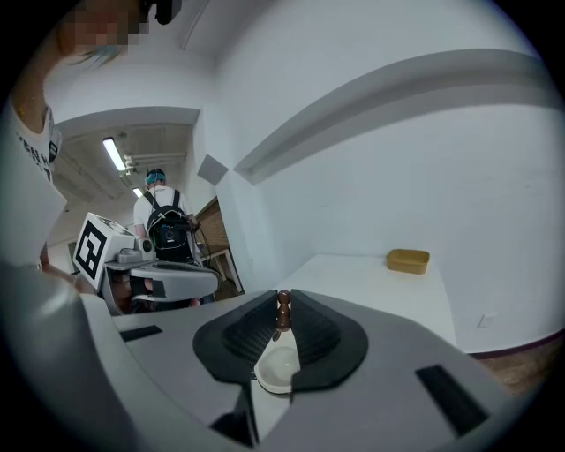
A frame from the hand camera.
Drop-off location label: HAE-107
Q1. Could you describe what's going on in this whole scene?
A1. A dark gripper is in front of a pale, spoon-like utensil with a brown handle, in a room with plain white walls. Further off, a mustard-coloured container sits on a white surface. On the left, someone in a white top is close to the camera, and another person wearing a black backpack stands in the background.

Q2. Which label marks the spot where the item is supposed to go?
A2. The item should go to the spot labelled HAE-107.

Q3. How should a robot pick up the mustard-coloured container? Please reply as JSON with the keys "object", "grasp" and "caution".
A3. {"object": "mustard-coloured container", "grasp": "pinch one side wall at the rim", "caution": "keep it level while lifting in case something is inside"}

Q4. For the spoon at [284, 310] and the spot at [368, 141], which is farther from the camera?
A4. The spot at [368, 141].

